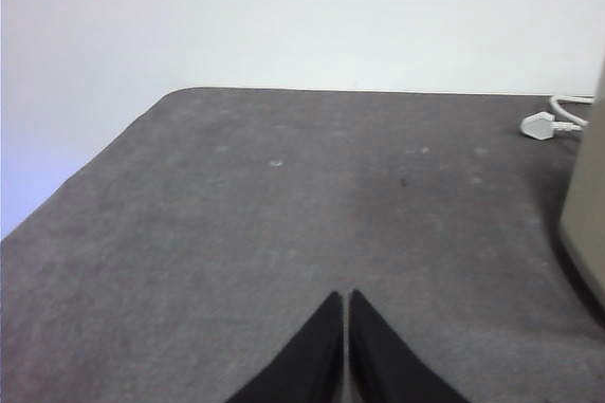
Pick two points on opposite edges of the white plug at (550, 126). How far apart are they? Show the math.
Physical size: about 3.1 cm
Edges: (546, 112), (553, 137)
Size in pixels = sqrt((553 - 546)^2 + (137 - 112)^2) = 26 px
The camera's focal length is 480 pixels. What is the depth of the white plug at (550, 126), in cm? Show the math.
Distance = focal length * physical size / size in pixels = 480 * 3.1 / 26 = 57.2 cm
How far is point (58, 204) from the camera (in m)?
0.47
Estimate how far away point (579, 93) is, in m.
0.75
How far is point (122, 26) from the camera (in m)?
0.72
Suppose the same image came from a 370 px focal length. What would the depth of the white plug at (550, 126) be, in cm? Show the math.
Distance = focal length * physical size / size in pixels = 370 * 3.1 / 26 = 44.1 cm
